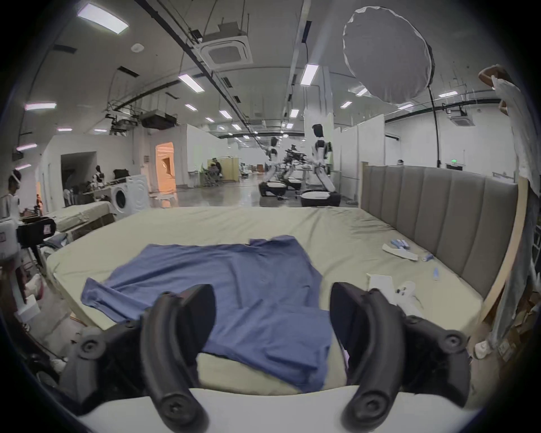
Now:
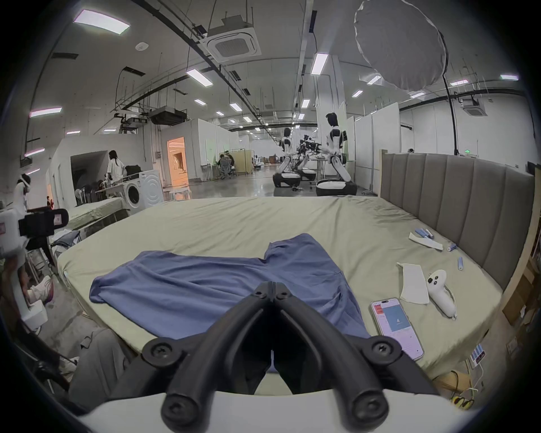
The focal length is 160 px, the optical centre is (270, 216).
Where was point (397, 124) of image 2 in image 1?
[381, 135]
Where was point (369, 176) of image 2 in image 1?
[354, 187]
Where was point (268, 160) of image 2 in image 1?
[256, 168]
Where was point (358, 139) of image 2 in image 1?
[344, 150]
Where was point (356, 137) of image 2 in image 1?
[342, 148]
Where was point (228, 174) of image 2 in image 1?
[215, 181]
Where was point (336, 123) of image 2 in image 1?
[321, 134]
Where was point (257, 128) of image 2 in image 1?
[246, 136]
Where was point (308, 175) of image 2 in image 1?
[294, 184]
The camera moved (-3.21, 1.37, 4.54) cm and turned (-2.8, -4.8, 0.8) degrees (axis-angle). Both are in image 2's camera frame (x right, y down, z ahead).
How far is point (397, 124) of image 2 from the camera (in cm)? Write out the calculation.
In image 1: (381, 135)
Lens distortion: too large to triangulate
Depth: about 177.2 cm
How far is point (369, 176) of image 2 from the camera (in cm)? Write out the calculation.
In image 1: (354, 187)
Lens distortion: too large to triangulate
Depth: about 315.8 cm
